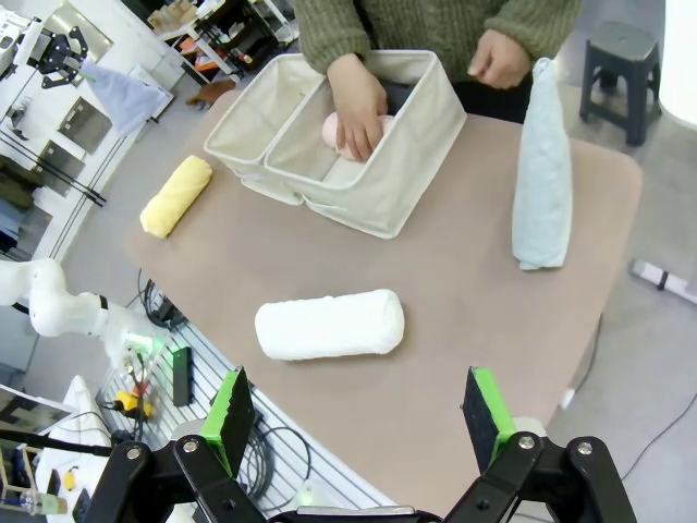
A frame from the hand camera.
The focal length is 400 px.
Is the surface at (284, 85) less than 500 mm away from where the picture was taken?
Nope.
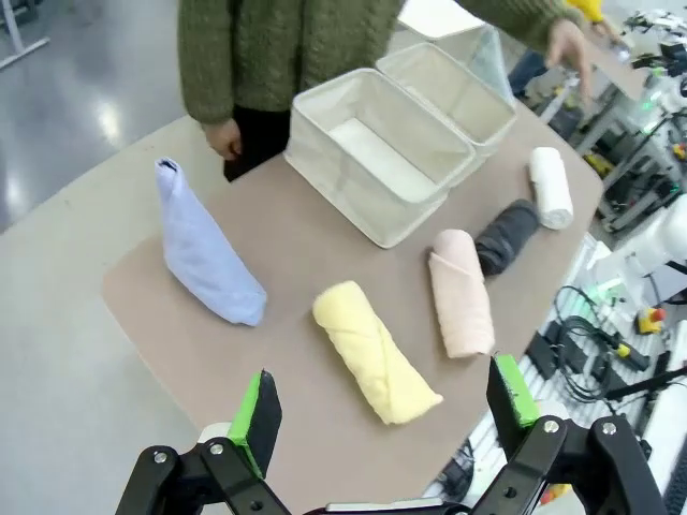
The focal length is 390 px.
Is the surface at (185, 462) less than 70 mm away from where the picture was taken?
Nope.
